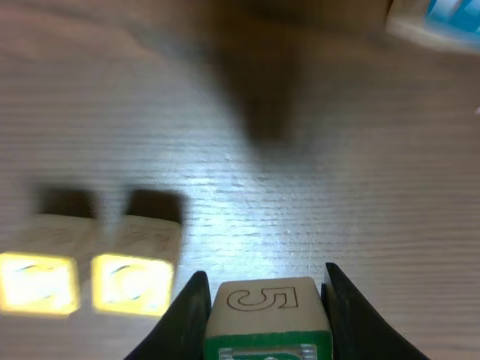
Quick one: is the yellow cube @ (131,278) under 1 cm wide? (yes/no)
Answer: No
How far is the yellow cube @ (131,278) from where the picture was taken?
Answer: Around 13.2 cm
